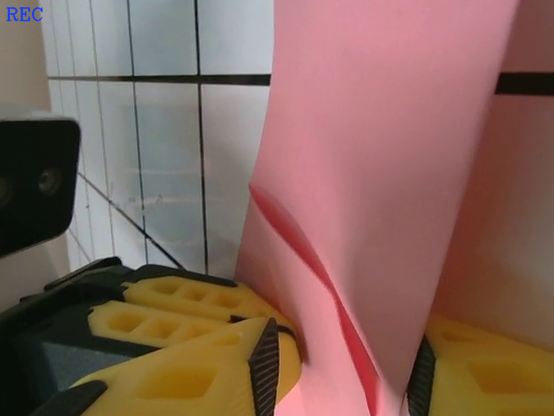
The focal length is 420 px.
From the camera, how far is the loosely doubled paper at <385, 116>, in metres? In camera coordinates, the loosely doubled paper at <385, 116> has a depth of 0.091 m.
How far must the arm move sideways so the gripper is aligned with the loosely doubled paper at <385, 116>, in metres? The left/right displacement of the loosely doubled paper at <385, 116> relative to the tool tip is 0.010 m to the right.
